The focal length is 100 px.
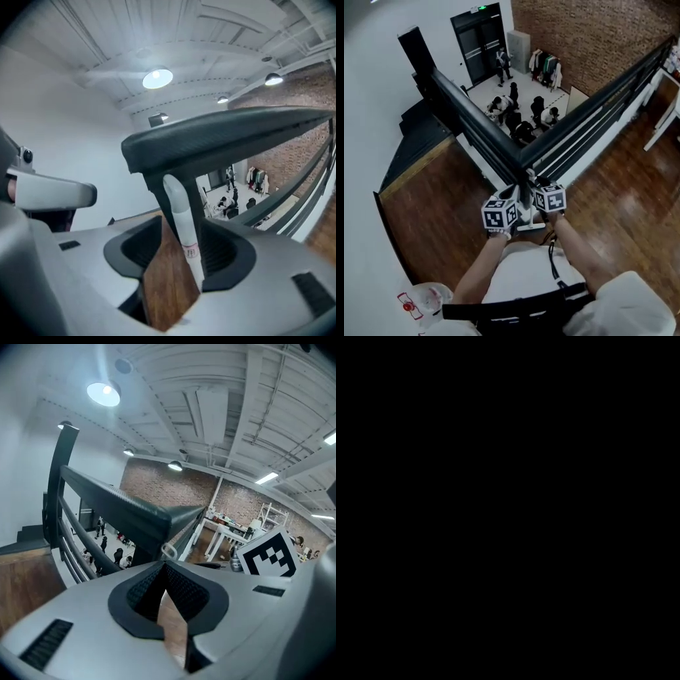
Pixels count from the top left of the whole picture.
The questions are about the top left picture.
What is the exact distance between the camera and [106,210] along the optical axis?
1.702 metres

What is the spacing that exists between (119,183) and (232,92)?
6.620m

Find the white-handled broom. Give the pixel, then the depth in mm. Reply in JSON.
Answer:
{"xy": [183, 229], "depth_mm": 113}

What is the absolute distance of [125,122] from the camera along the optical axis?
3644 millimetres

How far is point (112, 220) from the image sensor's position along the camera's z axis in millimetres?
1631

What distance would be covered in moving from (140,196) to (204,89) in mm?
5402

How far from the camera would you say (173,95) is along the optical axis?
12.585ft

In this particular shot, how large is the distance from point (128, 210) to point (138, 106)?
4.151 metres

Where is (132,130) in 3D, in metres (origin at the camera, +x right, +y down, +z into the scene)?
(-1.673, -1.751, 4.428)

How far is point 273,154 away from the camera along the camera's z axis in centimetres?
284.3

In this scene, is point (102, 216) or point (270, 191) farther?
point (270, 191)

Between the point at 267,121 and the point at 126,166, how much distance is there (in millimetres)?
3276

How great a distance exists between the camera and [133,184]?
3.202 m

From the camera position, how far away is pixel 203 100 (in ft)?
14.688

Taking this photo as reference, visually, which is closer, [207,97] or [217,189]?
[207,97]

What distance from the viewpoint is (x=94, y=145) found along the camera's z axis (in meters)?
1.803

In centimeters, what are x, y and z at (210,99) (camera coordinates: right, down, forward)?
(227.8, -382.2, 446.7)

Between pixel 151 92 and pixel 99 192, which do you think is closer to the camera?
pixel 99 192
